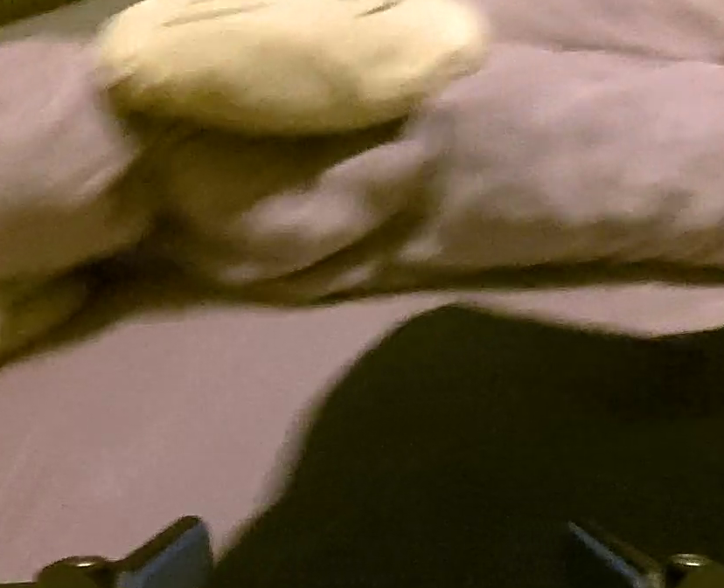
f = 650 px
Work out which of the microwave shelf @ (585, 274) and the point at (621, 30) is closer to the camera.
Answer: I can't answer that: there isn't a microwave shelf in the photo.
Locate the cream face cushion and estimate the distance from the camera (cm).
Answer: (286, 53), 42.0 cm
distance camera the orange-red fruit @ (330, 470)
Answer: I don't see any orange-red fruit in this image.
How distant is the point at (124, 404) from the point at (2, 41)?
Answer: It's about 106.2 cm.
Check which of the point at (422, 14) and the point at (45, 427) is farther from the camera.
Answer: The point at (422, 14) is further.
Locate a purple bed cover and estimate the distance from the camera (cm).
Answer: (102, 438), 37.4 cm
